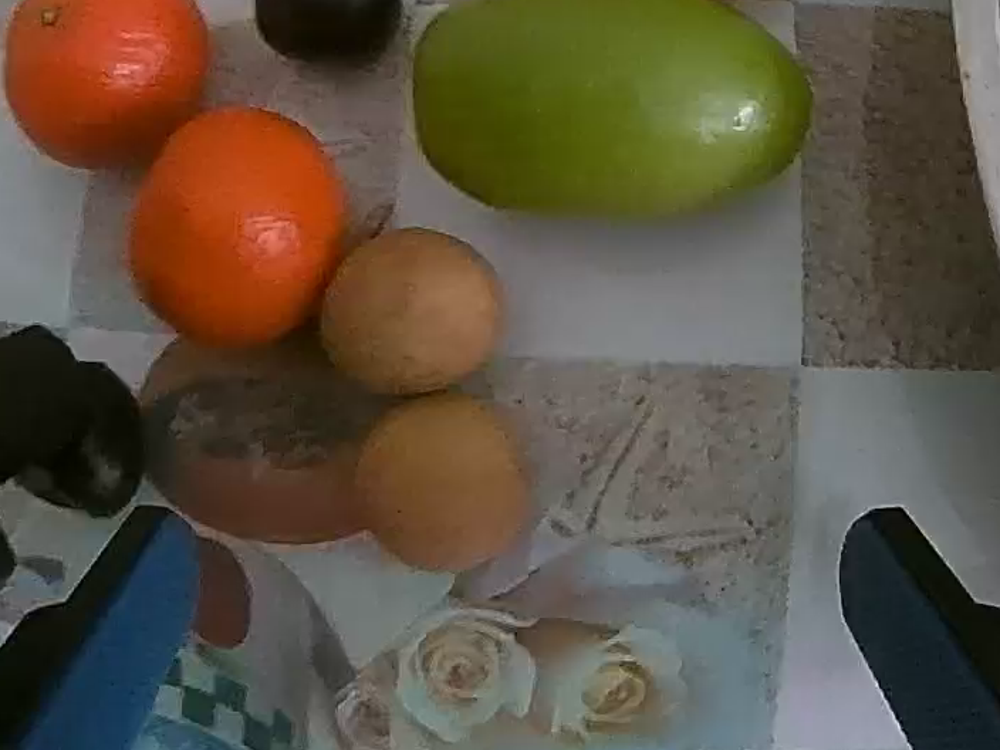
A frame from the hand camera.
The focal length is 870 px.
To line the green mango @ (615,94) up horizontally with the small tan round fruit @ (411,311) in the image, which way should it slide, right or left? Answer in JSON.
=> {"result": "left"}
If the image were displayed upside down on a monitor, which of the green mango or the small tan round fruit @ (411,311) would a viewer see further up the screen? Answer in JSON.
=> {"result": "the small tan round fruit"}
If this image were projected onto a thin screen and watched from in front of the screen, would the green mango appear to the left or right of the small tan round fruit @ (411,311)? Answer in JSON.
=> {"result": "right"}
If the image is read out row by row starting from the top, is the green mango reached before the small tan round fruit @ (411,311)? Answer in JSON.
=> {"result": "yes"}
